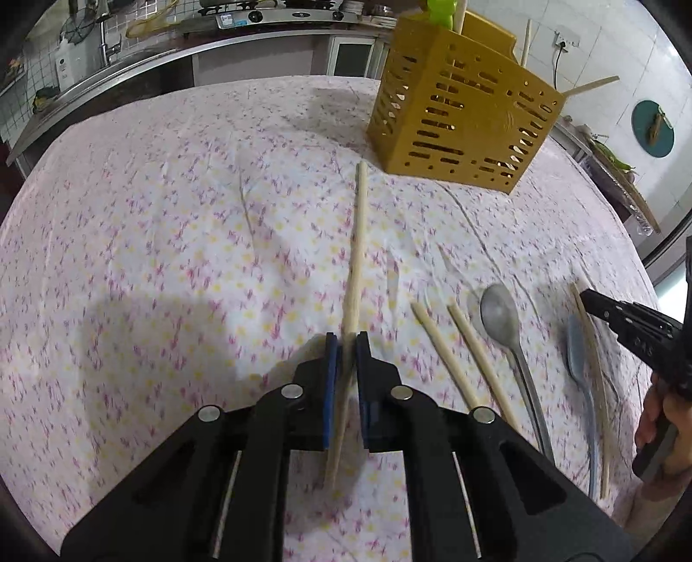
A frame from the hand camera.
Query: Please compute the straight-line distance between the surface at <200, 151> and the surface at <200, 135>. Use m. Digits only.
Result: 0.030
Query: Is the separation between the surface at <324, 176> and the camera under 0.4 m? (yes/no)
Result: Yes.
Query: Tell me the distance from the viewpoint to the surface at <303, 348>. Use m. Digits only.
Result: 0.124
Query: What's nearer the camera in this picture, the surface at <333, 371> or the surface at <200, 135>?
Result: surface at <333, 371>
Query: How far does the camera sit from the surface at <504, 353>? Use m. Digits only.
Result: 0.142
